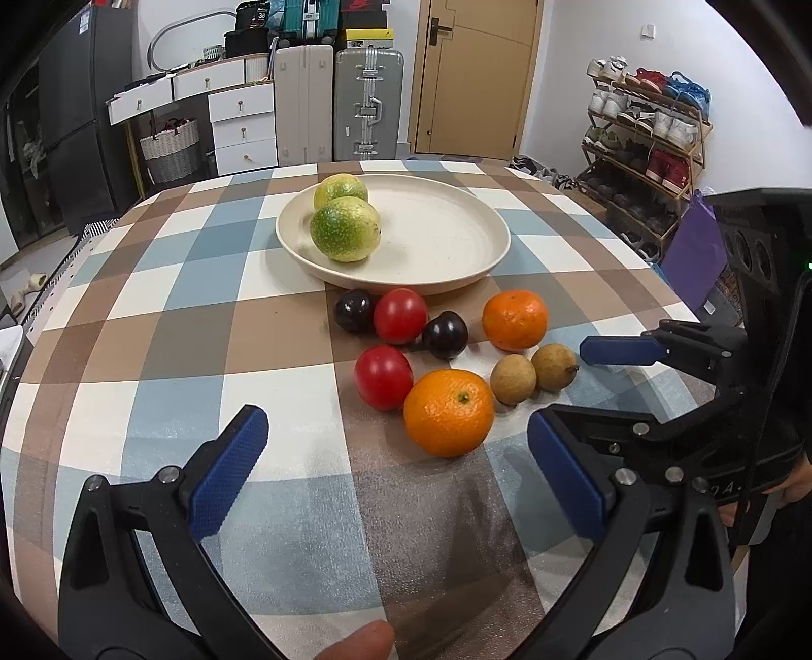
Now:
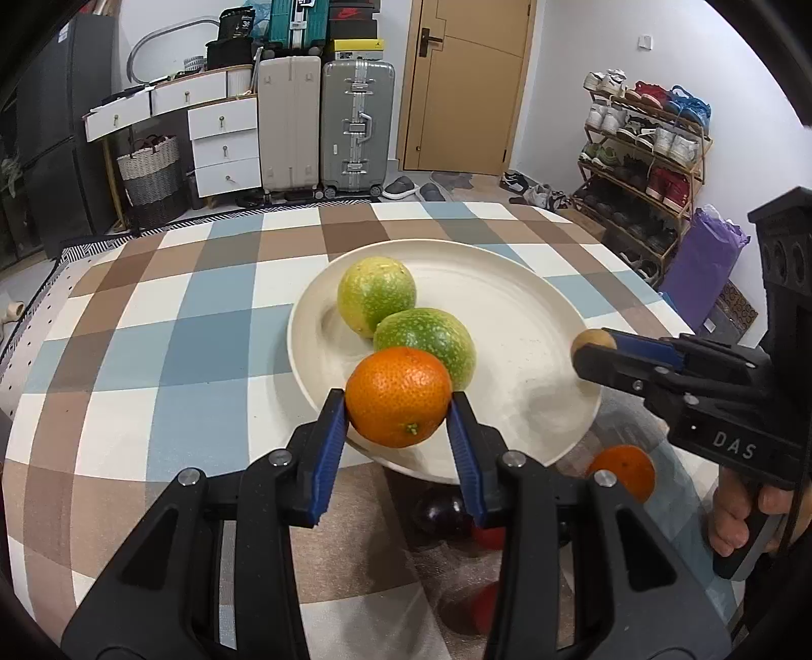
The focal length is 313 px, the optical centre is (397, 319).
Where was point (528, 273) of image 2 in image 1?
[470, 199]
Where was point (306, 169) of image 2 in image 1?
[319, 149]
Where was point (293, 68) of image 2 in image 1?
[307, 56]
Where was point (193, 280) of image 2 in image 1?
[217, 208]
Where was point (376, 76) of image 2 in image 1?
[386, 64]
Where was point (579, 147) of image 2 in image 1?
[583, 132]
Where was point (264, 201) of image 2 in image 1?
hidden
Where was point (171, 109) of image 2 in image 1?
[192, 94]
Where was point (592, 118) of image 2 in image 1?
[594, 103]
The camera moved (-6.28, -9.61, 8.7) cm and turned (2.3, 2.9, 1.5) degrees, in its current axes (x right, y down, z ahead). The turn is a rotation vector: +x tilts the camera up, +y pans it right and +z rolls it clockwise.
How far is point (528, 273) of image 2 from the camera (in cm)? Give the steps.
Match in image 1: (470, 199)
Lens distortion: too large to triangulate
Estimated depth: about 28.3 cm
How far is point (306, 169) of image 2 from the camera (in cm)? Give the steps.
Match in image 1: (319, 149)
Lens distortion: too large to triangulate
Estimated depth: about 161.1 cm
